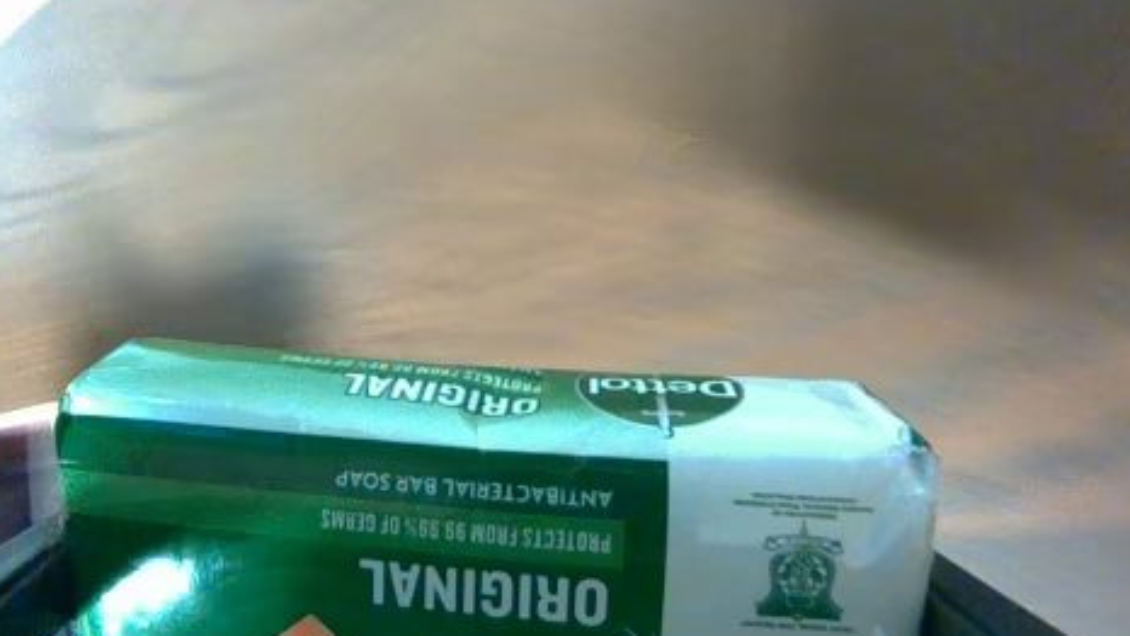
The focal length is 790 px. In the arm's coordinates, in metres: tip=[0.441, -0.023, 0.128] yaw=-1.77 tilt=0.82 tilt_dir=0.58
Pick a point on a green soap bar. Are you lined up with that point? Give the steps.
Green soap bar: at (503, 535)
Where the gripper would land if lowered straight down: (468, 576)
Gap right in the image ≈ 0.017 m
Gap up in the image ≈ 0.010 m
Image right, in the arm's axes = (cos(yaw), sin(yaw)) = (cos(-1.77), sin(-1.77)) = (-0.198, -0.980)
Image up, in the arm's axes = (-sin(yaw), cos(yaw)) = (0.980, -0.198)
Move = gap right * image right + gap up * image up = 0.017 * (-0.198, -0.980) + 0.010 * (0.980, -0.198) = (0.006, -0.019) m
New position = tip + move = (0.441, -0.023) + (0.006, -0.019) = (0.447, -0.042) m
Distance to move = sqrt(0.006^2 + (-0.019)^2) = 0.01992 m
Lined up (within 0.02 m)? 0.01992 < 0.02, so yes
